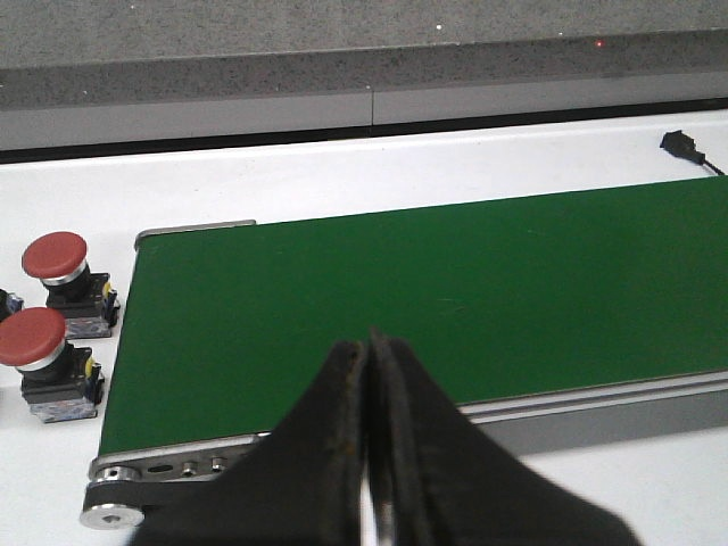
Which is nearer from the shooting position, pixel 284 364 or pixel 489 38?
pixel 284 364

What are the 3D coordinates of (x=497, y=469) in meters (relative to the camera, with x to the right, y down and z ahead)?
(0.016, 0.026, 0.066)

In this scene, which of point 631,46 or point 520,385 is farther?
point 631,46

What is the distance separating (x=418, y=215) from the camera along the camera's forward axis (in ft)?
1.256

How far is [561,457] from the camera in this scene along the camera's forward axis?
0.336 meters

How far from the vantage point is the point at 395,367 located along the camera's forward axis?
9.5cm

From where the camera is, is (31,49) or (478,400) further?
(31,49)

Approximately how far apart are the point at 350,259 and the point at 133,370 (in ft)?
0.459

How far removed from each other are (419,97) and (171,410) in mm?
377

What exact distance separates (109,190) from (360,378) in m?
0.476

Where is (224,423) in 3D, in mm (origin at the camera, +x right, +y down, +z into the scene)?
(-70, 87, 279)

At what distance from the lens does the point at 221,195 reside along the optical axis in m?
0.500

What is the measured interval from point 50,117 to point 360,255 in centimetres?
34.6

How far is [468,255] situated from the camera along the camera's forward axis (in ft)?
1.174

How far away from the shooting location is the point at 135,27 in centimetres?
51.8

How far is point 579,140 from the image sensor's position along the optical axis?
557 millimetres

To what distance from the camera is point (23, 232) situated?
0.468m

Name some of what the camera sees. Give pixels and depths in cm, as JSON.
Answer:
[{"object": "white table", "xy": [342, 183], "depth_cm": 51.3}, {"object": "green conveyor belt", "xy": [432, 296], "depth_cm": 33.5}]
